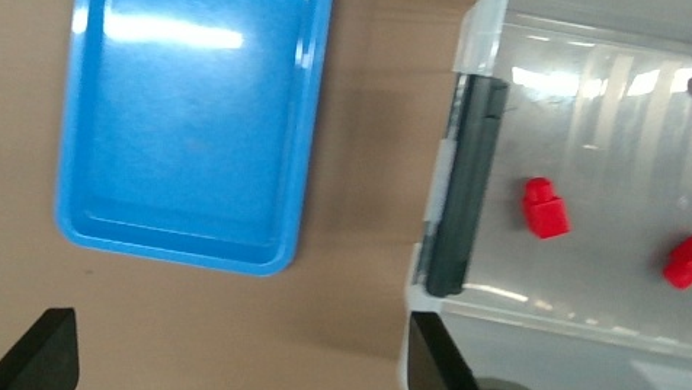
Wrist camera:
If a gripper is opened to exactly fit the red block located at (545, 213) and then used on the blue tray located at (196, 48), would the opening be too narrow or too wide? too narrow
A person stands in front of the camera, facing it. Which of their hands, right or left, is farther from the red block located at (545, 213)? right
